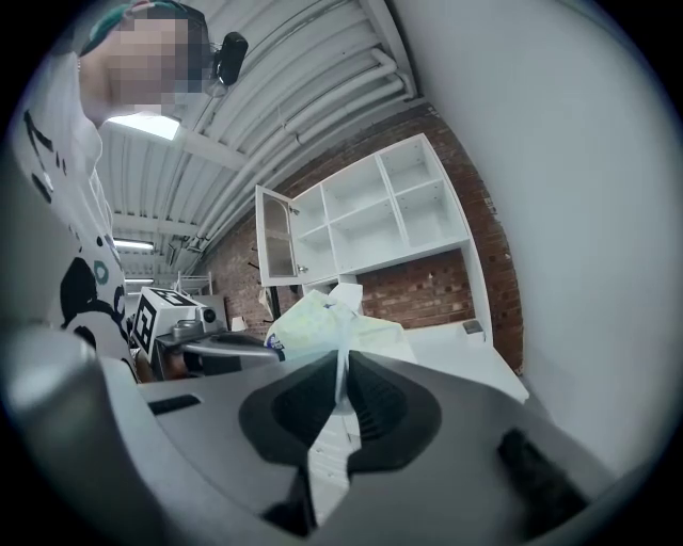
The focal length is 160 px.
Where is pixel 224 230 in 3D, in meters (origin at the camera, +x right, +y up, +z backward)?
(-2.024, 0.705, -2.330)

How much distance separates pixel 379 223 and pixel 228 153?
180.9 centimetres

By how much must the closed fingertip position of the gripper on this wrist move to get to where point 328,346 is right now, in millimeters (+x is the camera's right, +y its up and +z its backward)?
(-5, -5, -14)

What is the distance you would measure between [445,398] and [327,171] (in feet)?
5.57

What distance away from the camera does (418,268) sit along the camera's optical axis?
996mm

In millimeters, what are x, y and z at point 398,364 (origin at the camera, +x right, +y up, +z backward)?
(32, -54, -84)

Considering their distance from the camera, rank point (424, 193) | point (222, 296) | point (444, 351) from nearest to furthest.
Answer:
1. point (444, 351)
2. point (424, 193)
3. point (222, 296)

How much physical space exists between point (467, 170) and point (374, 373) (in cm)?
133.6

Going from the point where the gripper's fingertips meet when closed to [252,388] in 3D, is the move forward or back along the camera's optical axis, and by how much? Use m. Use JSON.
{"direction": "back", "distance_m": 0.054}

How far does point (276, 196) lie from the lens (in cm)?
102.9

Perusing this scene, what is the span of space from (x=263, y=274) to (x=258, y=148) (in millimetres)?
1678

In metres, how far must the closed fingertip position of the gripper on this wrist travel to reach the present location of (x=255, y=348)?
0.09

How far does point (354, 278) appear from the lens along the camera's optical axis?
3.613ft

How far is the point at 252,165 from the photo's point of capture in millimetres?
1325

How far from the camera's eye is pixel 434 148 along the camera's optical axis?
92.4 centimetres

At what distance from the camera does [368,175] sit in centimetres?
100.4

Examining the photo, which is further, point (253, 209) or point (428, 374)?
point (253, 209)

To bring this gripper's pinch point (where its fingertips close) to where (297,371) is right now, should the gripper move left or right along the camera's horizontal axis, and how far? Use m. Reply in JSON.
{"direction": "left", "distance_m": 0.018}

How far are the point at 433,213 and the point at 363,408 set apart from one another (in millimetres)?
1077

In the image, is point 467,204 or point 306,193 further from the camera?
point 306,193

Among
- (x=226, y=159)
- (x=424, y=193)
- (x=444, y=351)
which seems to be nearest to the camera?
(x=444, y=351)

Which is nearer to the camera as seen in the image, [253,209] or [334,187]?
[334,187]

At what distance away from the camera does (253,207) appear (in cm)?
196.5

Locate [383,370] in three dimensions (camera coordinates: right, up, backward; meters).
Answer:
(0.021, -0.053, -0.078)

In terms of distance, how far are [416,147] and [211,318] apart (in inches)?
46.38

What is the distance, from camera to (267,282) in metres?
0.83

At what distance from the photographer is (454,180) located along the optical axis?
875 mm
